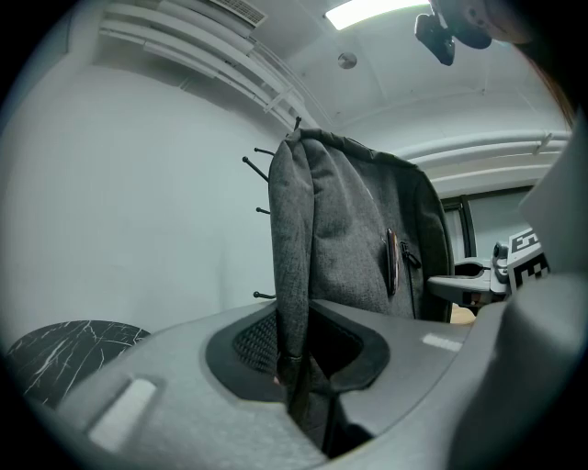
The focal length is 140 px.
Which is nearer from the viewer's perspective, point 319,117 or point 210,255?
point 210,255

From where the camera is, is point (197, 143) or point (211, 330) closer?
point (211, 330)

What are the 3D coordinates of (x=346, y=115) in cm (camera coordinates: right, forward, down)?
(81.3, 170.5, -185.0)

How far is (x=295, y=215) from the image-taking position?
104 millimetres

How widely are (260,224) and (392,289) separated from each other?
1.236 m

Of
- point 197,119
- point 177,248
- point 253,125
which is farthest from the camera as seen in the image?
point 253,125

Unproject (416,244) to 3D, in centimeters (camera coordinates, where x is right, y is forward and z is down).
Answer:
(18.3, 16.9, 1.7)

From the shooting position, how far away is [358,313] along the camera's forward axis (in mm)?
73

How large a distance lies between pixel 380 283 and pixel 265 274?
121.4 cm

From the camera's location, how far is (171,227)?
0.709 meters

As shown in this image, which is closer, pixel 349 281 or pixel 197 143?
pixel 349 281

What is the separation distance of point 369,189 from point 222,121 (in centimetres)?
156.1

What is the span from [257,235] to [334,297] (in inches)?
46.70

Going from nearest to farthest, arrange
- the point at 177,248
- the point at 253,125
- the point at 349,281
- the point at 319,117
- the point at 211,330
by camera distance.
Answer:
the point at 211,330, the point at 349,281, the point at 177,248, the point at 253,125, the point at 319,117

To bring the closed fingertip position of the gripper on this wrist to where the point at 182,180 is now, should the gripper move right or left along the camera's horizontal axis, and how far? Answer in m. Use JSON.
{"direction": "left", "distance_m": 0.791}

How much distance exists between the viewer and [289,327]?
84 mm

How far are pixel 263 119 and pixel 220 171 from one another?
1.054m

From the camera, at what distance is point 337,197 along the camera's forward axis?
13.8 cm

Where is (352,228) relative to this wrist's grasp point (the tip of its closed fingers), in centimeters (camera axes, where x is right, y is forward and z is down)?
(5.1, 2.7, -5.9)

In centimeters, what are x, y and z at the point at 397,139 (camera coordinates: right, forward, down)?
(122.6, 124.6, -111.7)

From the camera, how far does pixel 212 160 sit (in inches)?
37.95

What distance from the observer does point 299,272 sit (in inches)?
3.74

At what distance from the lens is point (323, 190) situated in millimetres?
137

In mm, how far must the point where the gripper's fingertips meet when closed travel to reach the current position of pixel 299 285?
24

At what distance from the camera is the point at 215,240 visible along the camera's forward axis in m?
0.930

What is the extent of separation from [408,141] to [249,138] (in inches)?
71.02

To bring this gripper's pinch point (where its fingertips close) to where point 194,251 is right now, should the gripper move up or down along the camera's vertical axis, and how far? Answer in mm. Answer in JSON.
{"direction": "down", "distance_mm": 67}
